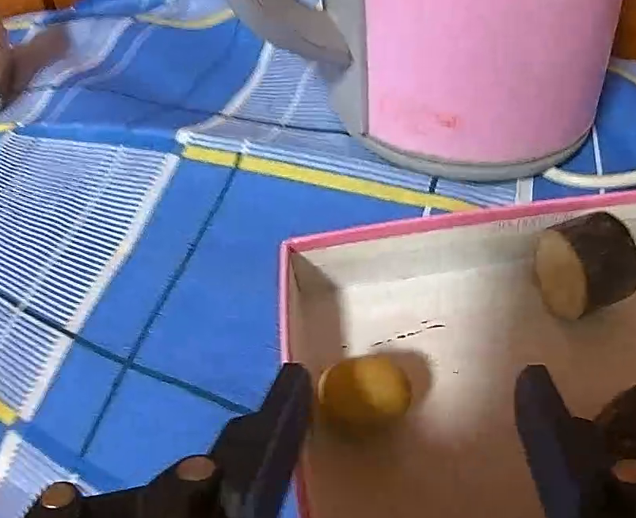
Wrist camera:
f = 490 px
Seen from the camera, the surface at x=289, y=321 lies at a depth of 149 millimetres.
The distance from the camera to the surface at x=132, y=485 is 150 millimetres.
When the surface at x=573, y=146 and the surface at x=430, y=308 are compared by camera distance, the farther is the surface at x=573, y=146.
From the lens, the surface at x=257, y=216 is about 215 millimetres away.
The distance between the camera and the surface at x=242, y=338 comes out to 182 millimetres.
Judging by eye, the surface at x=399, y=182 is 213 millimetres from the camera.
